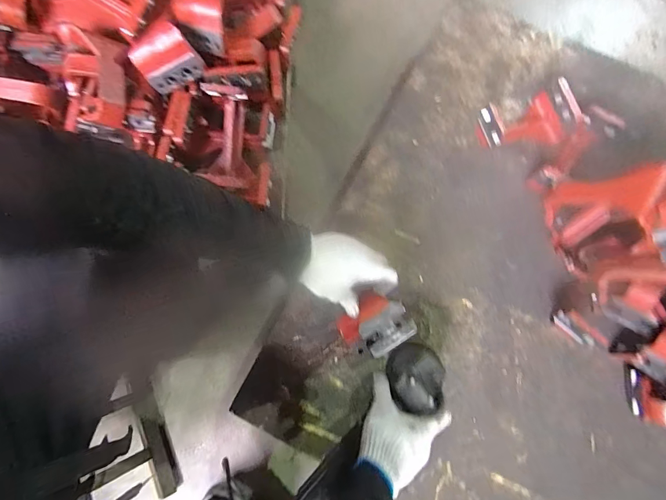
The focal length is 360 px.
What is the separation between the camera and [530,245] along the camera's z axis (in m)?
0.664

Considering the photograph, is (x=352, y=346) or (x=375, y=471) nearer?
(x=375, y=471)

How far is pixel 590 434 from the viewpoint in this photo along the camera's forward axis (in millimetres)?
614

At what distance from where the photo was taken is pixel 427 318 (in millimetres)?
645

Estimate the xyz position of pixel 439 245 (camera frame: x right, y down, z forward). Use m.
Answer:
(0.201, -0.010, 0.672)

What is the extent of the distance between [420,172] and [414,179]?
21 mm

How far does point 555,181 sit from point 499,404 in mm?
409

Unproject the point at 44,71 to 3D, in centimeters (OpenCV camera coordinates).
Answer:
(-55.8, -34.6, 68.9)

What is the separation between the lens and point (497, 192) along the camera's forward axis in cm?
69.7

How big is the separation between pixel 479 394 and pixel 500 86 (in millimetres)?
624

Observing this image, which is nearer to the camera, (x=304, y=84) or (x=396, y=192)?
(x=396, y=192)

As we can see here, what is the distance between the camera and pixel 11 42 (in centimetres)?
63.7

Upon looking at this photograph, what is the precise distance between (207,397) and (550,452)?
629 millimetres

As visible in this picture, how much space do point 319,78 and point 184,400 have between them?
777 millimetres

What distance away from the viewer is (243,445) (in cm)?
71.3

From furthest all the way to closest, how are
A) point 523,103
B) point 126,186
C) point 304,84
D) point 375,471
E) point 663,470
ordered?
point 304,84 > point 523,103 > point 663,470 > point 375,471 > point 126,186

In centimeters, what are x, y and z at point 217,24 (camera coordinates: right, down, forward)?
(-19.5, -38.0, 59.9)

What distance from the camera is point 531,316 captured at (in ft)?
2.125

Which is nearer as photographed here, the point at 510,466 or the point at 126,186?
the point at 126,186

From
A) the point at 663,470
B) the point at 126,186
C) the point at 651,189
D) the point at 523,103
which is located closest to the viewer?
the point at 126,186

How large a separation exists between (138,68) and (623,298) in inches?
35.59

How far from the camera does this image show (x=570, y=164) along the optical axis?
2.340 ft

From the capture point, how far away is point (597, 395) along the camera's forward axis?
0.626 meters
